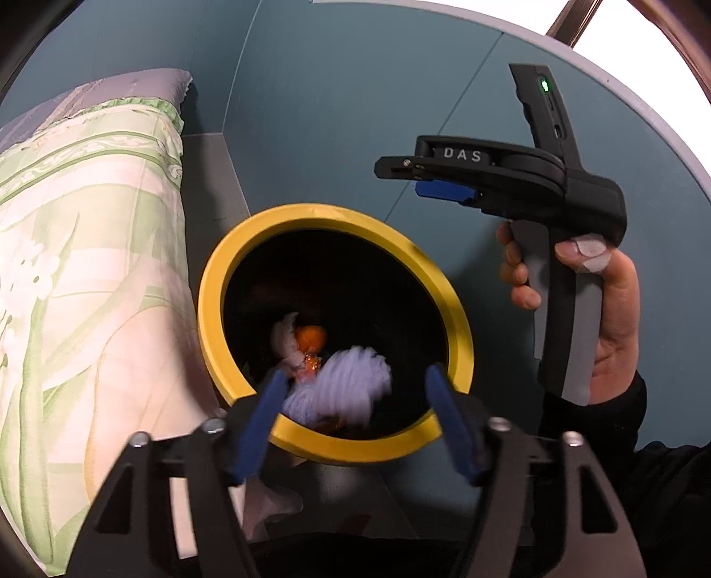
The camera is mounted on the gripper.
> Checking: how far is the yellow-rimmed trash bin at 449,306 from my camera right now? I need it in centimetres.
29.4
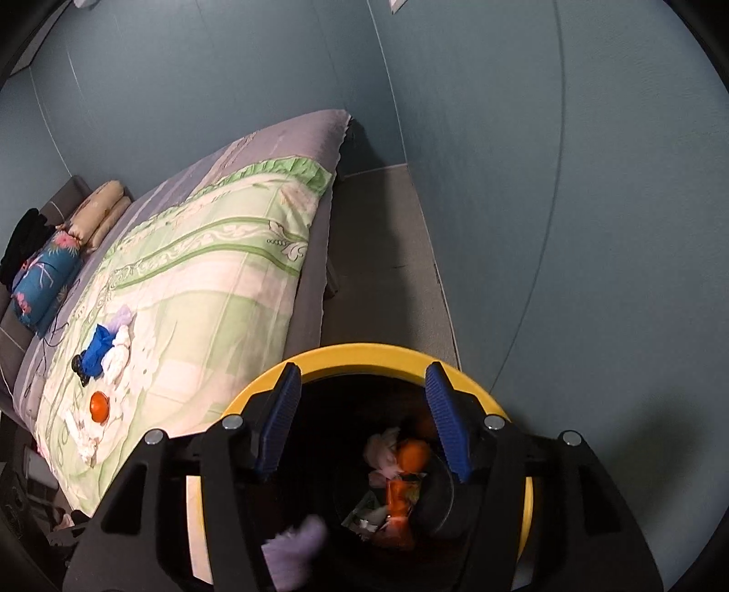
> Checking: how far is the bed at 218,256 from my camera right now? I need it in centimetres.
43.1
